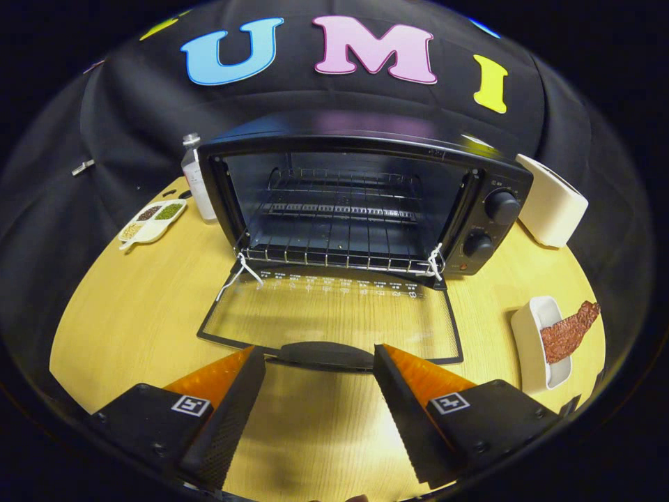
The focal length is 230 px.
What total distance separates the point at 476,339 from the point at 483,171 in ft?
0.675

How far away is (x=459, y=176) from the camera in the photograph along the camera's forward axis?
189 millimetres

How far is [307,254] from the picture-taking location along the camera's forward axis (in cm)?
25.9

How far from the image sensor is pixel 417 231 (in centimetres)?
30.7

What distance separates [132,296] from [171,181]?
0.522 m

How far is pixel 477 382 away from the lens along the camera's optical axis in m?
0.168

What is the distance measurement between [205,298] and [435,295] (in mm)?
294

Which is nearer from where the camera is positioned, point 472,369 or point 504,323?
point 472,369

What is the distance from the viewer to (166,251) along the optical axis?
324 mm

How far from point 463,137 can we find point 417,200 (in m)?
0.148

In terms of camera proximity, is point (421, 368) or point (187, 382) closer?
point (187, 382)

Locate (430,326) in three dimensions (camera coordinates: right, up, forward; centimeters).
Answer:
(10.9, -9.6, 22.8)

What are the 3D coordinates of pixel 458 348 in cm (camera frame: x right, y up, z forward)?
(14.1, -12.0, 20.4)

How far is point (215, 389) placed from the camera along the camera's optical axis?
0.078 m

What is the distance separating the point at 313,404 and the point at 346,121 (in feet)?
1.078

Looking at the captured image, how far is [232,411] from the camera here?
0.067 metres

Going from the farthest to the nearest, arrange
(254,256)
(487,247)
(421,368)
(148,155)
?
(148,155)
(254,256)
(487,247)
(421,368)

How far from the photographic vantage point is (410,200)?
35.5 centimetres

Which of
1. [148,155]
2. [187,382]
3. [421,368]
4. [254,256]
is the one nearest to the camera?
[187,382]

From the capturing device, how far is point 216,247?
1.071 ft

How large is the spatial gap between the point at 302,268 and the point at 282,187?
0.174 meters

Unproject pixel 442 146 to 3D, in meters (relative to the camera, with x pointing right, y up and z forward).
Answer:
(0.092, 0.101, 0.157)
